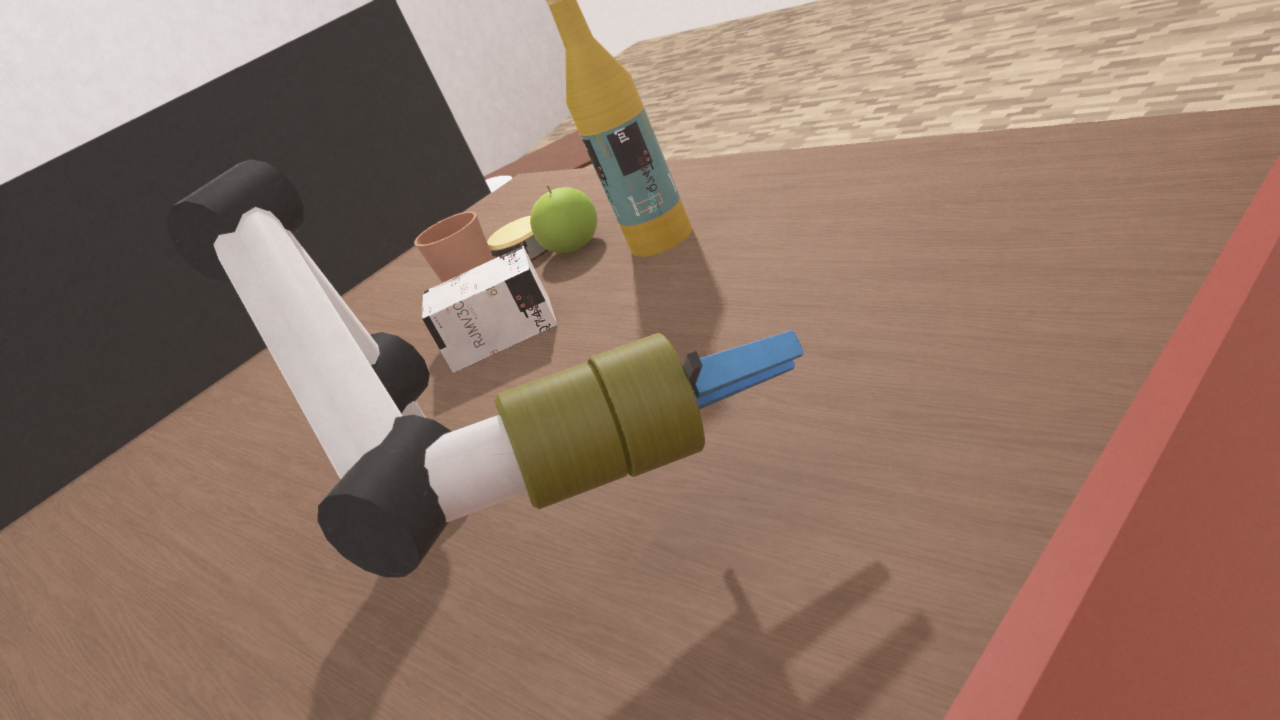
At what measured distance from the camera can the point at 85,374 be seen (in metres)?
1.30

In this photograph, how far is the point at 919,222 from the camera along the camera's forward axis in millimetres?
896

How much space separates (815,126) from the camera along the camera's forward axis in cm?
404.6

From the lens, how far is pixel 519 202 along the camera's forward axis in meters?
1.47

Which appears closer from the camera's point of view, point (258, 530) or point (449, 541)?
point (449, 541)

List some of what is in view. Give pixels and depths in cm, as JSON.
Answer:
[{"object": "box", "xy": [487, 309], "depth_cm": 99.7}]

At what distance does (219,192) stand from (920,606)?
1.768 feet

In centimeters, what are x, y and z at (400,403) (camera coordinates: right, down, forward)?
(-18.8, 3.4, 75.6)

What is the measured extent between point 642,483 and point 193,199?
1.235 ft

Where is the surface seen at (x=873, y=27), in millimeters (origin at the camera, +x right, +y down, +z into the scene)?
(1215, -1730, 4997)

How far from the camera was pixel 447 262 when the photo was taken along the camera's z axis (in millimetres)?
1087

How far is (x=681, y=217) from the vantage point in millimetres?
1079

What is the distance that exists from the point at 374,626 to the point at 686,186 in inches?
28.59

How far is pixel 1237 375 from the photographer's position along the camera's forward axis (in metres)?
0.42

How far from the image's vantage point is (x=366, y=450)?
55.5cm

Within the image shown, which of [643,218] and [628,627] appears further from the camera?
[643,218]

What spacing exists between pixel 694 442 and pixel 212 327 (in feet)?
3.53

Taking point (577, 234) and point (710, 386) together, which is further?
point (577, 234)
